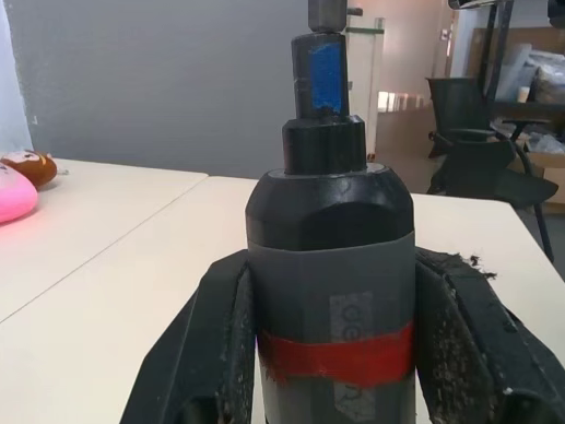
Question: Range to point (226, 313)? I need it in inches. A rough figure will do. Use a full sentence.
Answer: The scene depth at point (226, 313) is 3 in.

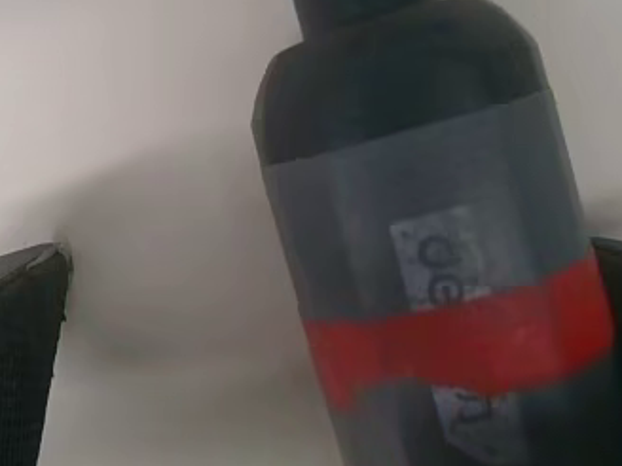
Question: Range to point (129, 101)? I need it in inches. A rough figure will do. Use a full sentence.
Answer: The scene depth at point (129, 101) is 4 in.

